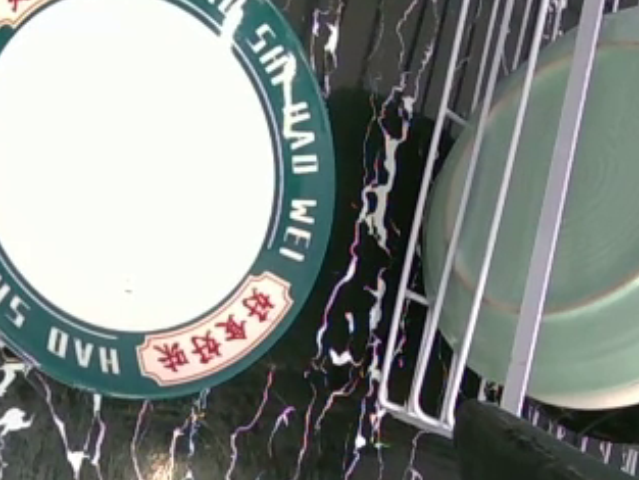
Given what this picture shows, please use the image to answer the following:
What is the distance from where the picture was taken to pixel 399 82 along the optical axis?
1.552 ft

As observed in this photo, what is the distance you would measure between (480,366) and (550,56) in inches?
6.30

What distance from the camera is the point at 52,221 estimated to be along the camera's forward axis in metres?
0.319

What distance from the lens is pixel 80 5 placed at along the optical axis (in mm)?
329

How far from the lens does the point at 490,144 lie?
0.422 meters

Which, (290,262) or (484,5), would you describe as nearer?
(290,262)

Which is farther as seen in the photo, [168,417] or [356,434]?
[356,434]

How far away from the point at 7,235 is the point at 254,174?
127mm

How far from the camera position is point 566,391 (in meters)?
0.364

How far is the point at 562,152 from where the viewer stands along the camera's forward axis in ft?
1.225

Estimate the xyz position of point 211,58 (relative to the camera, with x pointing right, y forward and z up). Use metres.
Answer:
(-0.051, 0.373, 0.083)

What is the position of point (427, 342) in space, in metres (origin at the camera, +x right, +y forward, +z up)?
(0.054, 0.407, -0.052)

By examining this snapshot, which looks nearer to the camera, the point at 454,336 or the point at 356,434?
the point at 454,336

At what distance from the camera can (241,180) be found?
0.384m

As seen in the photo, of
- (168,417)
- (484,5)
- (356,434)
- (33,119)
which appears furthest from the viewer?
(484,5)

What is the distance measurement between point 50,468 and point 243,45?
0.691 feet

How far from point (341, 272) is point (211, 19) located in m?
0.149

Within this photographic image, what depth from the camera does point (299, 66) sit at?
391 mm

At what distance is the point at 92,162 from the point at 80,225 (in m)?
0.028

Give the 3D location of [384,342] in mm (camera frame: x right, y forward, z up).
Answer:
(36, 457, -59)

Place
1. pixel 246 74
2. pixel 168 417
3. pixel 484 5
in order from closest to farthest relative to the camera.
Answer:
pixel 168 417
pixel 246 74
pixel 484 5

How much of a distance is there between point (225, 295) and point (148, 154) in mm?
74

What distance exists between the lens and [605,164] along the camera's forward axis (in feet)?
1.223
